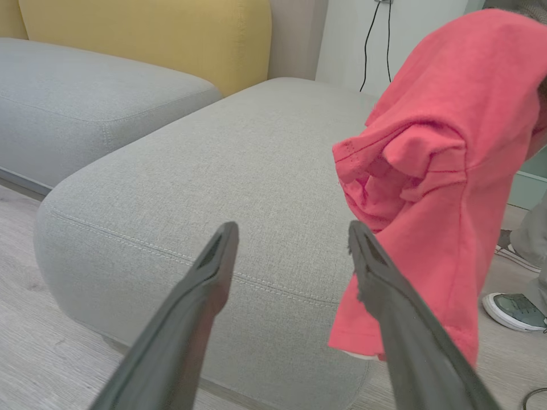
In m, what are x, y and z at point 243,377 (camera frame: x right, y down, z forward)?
(-0.043, 0.247, 0.407)

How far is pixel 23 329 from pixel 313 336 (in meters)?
0.628

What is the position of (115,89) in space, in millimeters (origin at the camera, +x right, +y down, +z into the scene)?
(-446, -329, 809)

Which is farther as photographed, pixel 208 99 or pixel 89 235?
pixel 208 99

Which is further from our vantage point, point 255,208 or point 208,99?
point 208,99

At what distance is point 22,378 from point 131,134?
1.787ft

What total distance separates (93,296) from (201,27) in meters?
0.990

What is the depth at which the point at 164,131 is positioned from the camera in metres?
0.609

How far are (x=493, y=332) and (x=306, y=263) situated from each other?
2.289 feet

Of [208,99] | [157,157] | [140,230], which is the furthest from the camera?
[208,99]

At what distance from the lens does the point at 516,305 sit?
2.306ft

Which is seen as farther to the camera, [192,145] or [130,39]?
[130,39]

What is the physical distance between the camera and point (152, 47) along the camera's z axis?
1144mm

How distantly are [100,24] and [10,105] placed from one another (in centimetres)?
67.5

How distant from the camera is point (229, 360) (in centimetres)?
39.3

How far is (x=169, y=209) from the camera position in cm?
40.6

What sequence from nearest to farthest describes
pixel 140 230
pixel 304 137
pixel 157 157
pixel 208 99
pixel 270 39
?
1. pixel 140 230
2. pixel 157 157
3. pixel 304 137
4. pixel 208 99
5. pixel 270 39

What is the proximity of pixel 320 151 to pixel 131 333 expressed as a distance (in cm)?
46.7

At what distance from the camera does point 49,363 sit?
55.6 centimetres

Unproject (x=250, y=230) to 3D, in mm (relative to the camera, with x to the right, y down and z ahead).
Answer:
(-31, 35, 387)

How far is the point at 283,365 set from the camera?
1.202 feet

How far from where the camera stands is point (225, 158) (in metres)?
0.516

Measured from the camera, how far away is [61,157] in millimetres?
733
